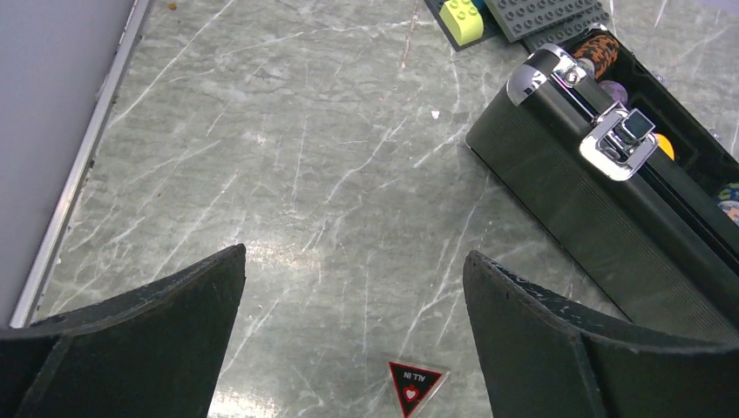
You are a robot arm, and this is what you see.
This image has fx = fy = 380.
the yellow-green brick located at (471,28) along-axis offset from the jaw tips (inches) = 14
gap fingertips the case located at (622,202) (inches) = 6
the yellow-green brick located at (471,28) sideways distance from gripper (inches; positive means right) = 5
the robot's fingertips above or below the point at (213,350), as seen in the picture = above
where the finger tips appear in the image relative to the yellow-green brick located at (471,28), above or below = below
